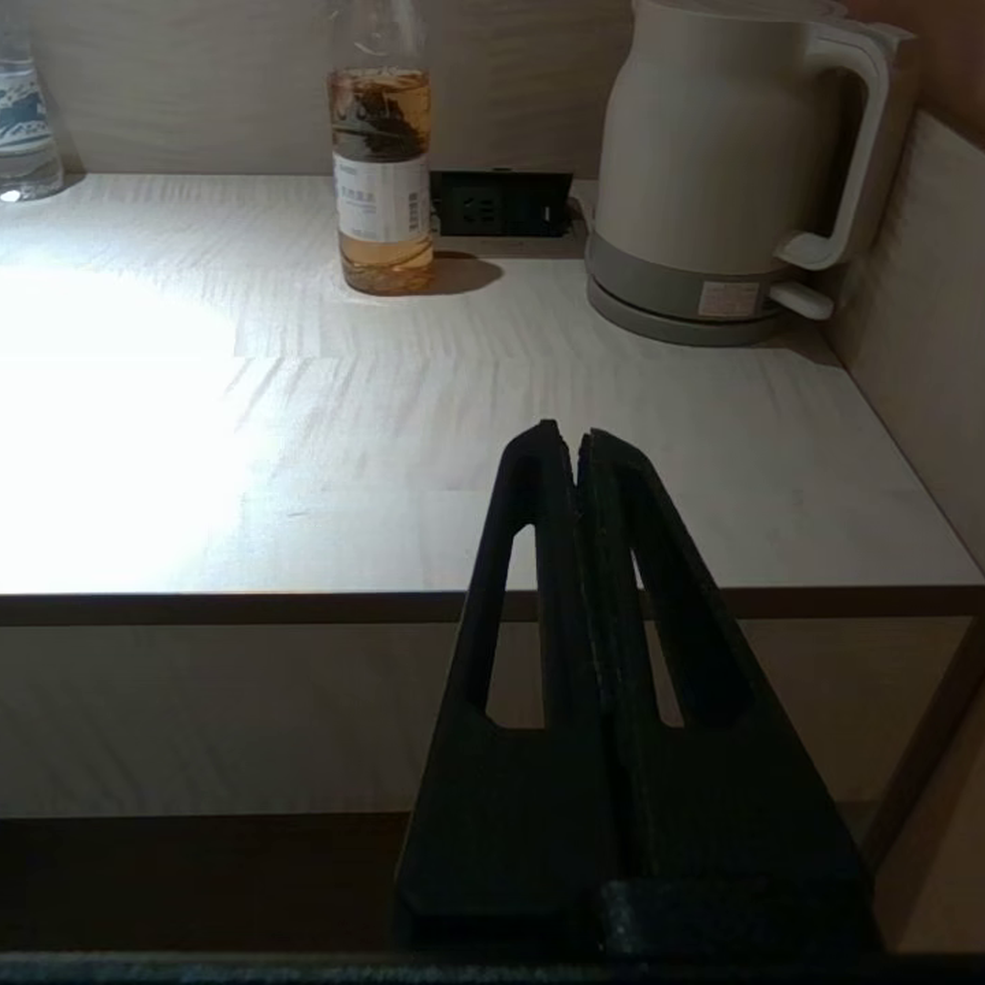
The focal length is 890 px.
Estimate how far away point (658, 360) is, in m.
0.540
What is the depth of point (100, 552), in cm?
39.2
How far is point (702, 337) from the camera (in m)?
0.550
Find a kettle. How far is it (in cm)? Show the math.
Position in the image: (723, 114)
Opposite edges: (604, 150), (887, 192)
Apparent span = √((887 − 604)² + (192 − 150)²) = 286 px
True span ≈ 16.6 cm
Distance from the camera = focal length × true span / apparent span = 890 × 16.6 / 286 = 51.7 cm
